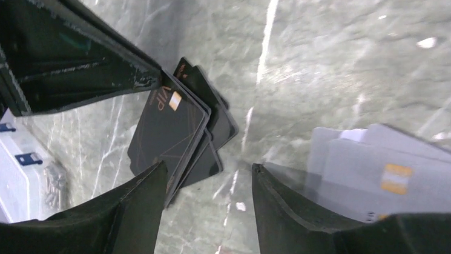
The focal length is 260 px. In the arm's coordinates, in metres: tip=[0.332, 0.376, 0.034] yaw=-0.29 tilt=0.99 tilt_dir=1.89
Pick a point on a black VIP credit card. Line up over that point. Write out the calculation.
Black VIP credit card: at (173, 121)
Where the gripper would land: (231, 162)
Gap right in the picture ~ -0.044 m
Gap up in the picture ~ 0.024 m
Picture right, in the arm's axes = (cos(yaw), sin(yaw)) = (cos(-0.29), sin(-0.29)) = (0.958, -0.286)
Picture up, in the arm's axes = (-sin(yaw), cos(yaw)) = (0.286, 0.958)
Move = gap right * picture right + gap up * picture up = -0.044 * (0.958, -0.286) + 0.024 * (0.286, 0.958) = (-0.035, 0.036) m
Goal = tip + move = (0.332, 0.376) + (-0.035, 0.036) = (0.297, 0.412) m
Distance to move = sqrt((-0.035)**2 + 0.036**2) = 0.050 m
Lined up before moving (within 0.02 m)? 0.050 >= 0.02, so no
